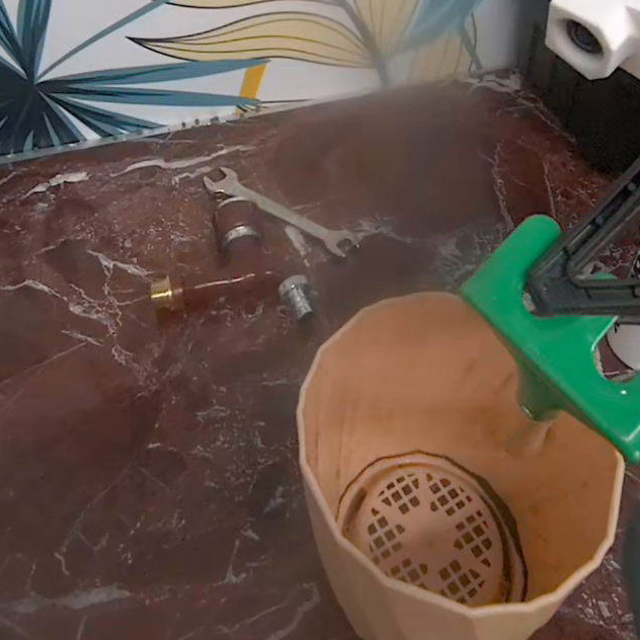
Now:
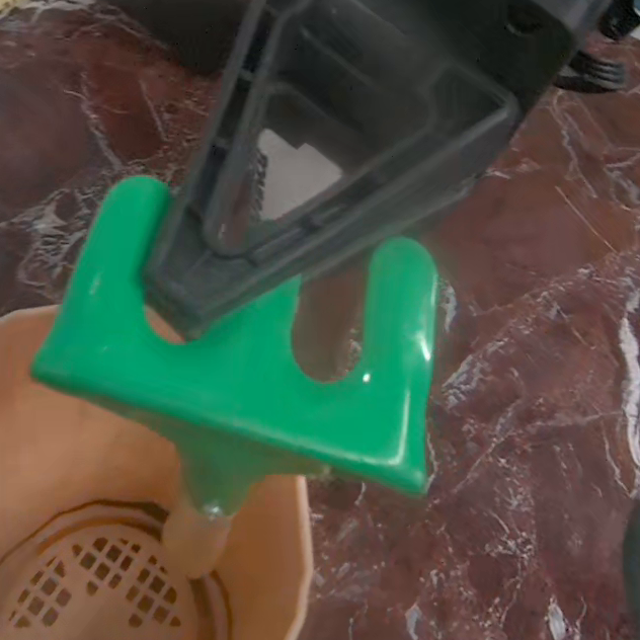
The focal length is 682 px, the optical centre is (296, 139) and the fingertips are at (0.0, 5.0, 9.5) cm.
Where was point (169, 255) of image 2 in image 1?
[547, 270]
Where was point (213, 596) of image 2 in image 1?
[518, 562]
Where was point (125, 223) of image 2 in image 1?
[529, 239]
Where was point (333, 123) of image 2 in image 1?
out of view
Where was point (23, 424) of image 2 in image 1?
[422, 366]
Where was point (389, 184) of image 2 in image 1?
out of view
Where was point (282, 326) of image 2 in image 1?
[593, 337]
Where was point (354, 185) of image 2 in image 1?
out of view
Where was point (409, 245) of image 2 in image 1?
out of view
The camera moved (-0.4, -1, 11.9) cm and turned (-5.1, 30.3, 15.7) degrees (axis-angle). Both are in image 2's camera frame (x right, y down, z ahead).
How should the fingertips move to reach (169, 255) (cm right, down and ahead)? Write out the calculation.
Same point in image 1: (547, 270)
Lens distortion: small, but non-square pixels can throw off triangulation
Estimated depth ≈ 13.1 cm
Right of the camera = (x − centre x) × depth / focal length = (169 − 296) × 13.1 / 682 = -2.4 cm
Down from the camera = (y − centre y) × depth / focal length = (255 − 139) × 13.1 / 682 = 2.2 cm
From the fingertips = (right, down, depth) − fingertips = (-2.4, 2.2, 13.1) − (0.0, 5.0, 9.5) = (-2.4, -2.8, 3.6) cm
Between the fingers? no
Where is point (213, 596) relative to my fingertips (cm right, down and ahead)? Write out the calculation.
Same point in image 1: (518, 562)
Lens distortion: small
Without the rotation = (518, 562) rotated by (5.1, -30.3, -15.7) degrees = (238, 439)
Disparity in y = 439 − 596 = -157 px
Pixels from centre = 439 − 139 = 300 px
Depth = (focal length × move down − pixels from centre × move ahead) / disparity = (682 × (-1) − 300 × 11.9) / (-157) = (-682 − 3570) / (-157) = -4252 / (-157) = 27.1 cm
Right of the camera ≈ -3.3 cm
Down from the camera ≈ 17.0 cm
From the fingertips = (right, down, depth) − fingertips = (-3.3, 17.0, 27.1) − (0.0, 5.0, 9.5) = (-3.3, 12.0, 17.6) cm
Between the fingers? no
